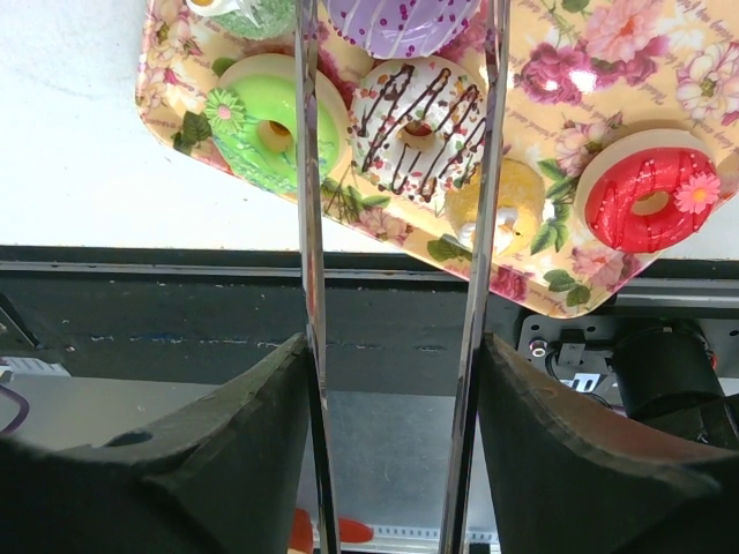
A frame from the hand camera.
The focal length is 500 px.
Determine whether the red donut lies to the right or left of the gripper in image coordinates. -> Right.
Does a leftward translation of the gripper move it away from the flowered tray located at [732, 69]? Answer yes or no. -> Yes.
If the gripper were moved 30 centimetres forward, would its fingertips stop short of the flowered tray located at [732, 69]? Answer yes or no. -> No.
